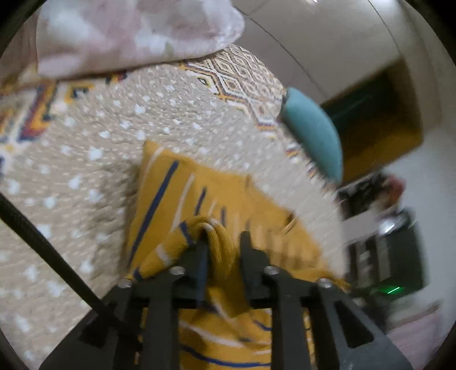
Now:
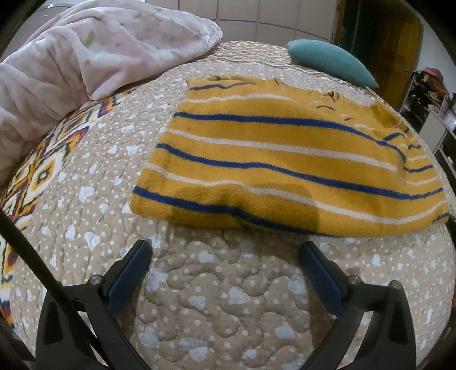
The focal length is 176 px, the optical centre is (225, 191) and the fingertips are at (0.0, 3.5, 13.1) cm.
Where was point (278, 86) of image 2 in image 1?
[244, 189]
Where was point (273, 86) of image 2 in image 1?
[238, 188]
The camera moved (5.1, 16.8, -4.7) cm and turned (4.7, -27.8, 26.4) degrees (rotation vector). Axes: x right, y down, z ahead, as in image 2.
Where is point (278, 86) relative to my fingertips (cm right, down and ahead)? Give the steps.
Same point in image 1: (244, 189)
Lens distortion: too large to triangulate
Estimated depth ~ 25.1 cm
Right of the camera ~ 9.1 cm
Down from the camera ~ -17.8 cm
Offset = (right, down, depth) - fingertips = (9.1, -17.8, 25.1) - (0.0, 3.5, 13.1) = (9.1, -21.3, 12.0) cm
Between the fingers? no
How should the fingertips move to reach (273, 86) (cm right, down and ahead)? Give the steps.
Same point in image 1: (238, 188)
Lens distortion: too large to triangulate
Estimated depth ~ 24.7 cm
Right of the camera ~ 7.9 cm
Down from the camera ~ -17.4 cm
Offset = (right, down, depth) - fingertips = (7.9, -17.4, 24.7) - (0.0, 3.5, 13.1) = (7.9, -20.9, 11.6) cm
Between the fingers? no
